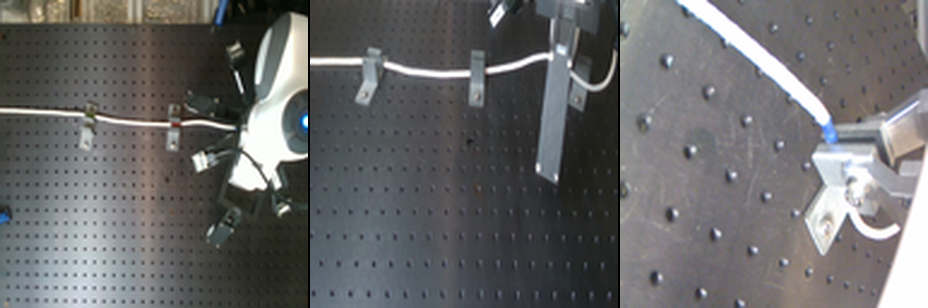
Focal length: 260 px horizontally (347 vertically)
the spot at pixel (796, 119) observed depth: 165 millimeters.
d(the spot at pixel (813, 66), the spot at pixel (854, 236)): 110 millimeters.
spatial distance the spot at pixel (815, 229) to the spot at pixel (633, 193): 117 millimeters.
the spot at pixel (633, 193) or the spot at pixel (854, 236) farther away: The spot at pixel (854, 236).
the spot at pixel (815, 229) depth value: 172 millimeters.
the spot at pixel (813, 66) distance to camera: 176 millimeters.
